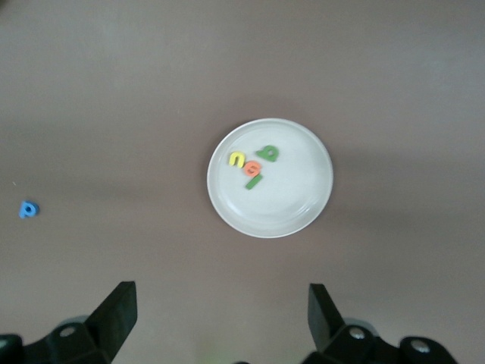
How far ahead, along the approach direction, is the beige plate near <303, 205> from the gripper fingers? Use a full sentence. In the gripper's forward direction, the gap from the tips to the beige plate near <303, 205> measures 32.7 cm.
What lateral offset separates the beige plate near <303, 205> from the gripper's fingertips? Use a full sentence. Compared with the fingertips, the beige plate near <303, 205> sits off to the side by 11.3 cm to the right.
